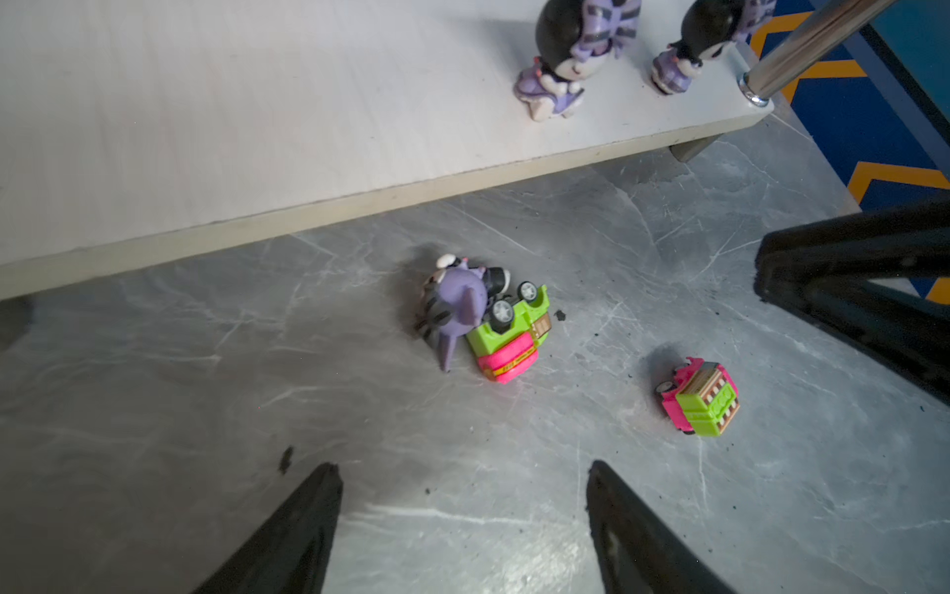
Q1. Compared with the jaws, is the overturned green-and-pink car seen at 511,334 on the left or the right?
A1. Confirmed: right.

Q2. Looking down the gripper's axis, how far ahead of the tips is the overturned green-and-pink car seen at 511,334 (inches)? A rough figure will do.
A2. The overturned green-and-pink car seen at 511,334 is 3 inches ahead.

